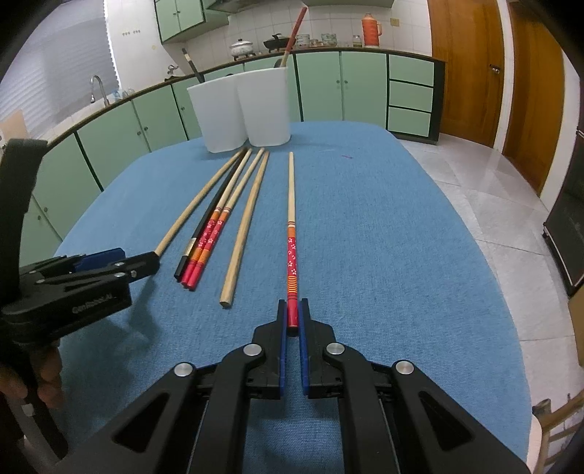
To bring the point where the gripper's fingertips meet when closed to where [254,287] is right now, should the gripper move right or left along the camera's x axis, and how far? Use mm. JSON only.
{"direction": "left", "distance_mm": 26}

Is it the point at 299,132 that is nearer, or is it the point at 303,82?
the point at 299,132

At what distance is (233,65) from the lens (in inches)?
56.98

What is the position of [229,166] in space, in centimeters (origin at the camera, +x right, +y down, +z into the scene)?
(-8.4, -11.0, 27.8)

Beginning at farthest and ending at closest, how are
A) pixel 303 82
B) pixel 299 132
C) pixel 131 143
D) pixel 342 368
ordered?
pixel 303 82, pixel 131 143, pixel 299 132, pixel 342 368

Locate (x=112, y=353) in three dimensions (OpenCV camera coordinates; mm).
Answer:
(-133, 78, 112)

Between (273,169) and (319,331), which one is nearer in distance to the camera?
(319,331)

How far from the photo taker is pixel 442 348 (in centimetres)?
9.6

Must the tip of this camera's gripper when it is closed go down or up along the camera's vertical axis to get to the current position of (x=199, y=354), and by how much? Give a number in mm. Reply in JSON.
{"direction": "down", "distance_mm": 26}

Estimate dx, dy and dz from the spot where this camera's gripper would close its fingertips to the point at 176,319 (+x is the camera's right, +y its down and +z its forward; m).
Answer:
(-0.079, 0.012, 0.002)

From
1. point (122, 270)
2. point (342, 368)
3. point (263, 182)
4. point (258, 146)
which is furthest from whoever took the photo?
point (258, 146)

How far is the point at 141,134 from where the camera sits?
1.181m

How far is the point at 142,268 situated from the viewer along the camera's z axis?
0.141m

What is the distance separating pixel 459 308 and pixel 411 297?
0.120 feet

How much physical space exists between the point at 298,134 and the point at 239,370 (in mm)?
361

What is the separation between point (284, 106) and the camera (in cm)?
27.6

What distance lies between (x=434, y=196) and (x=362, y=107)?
174.7 centimetres

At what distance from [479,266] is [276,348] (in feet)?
0.526

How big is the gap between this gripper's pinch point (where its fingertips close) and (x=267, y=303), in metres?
0.017

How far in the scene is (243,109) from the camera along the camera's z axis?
277 mm

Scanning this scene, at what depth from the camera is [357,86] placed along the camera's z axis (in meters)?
1.365

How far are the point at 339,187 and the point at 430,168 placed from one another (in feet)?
4.596

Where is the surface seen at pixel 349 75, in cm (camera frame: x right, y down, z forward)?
(44.7, -134.2, 131.1)

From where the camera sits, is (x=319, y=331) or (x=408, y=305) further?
(x=408, y=305)

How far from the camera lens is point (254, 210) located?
0.202m

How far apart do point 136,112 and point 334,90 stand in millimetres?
1517

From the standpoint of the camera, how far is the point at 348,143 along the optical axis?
296 millimetres
